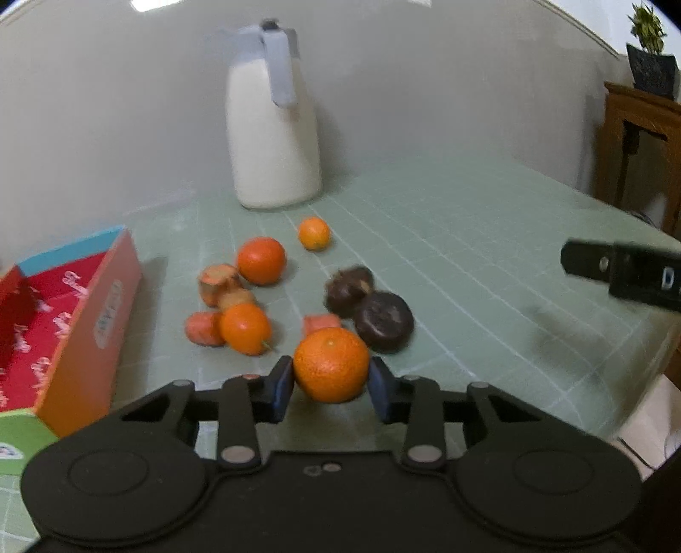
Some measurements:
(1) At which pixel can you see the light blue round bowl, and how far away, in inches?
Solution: I can't spot any light blue round bowl.
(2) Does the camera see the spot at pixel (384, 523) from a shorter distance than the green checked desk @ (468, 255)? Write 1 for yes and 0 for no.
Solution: 1
